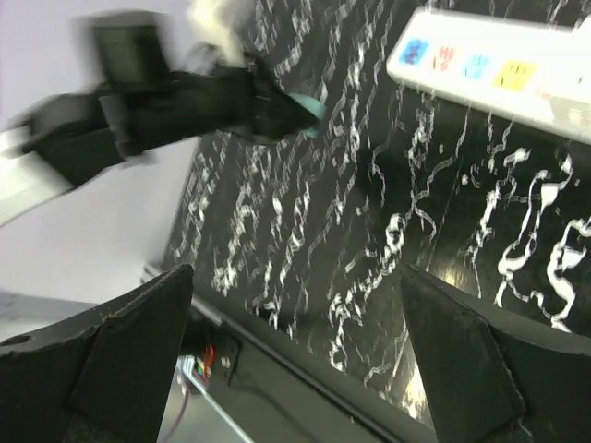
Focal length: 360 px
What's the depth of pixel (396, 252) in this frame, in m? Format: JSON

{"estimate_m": 0.427}

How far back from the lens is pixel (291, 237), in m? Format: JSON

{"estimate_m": 0.551}

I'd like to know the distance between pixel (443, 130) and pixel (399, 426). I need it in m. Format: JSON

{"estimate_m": 0.334}

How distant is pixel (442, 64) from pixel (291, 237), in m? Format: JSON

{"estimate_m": 0.303}

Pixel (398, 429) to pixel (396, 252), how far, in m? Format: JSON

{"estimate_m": 0.193}

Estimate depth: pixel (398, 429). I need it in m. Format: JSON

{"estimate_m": 0.386}

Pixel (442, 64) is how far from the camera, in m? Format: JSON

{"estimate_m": 0.403}

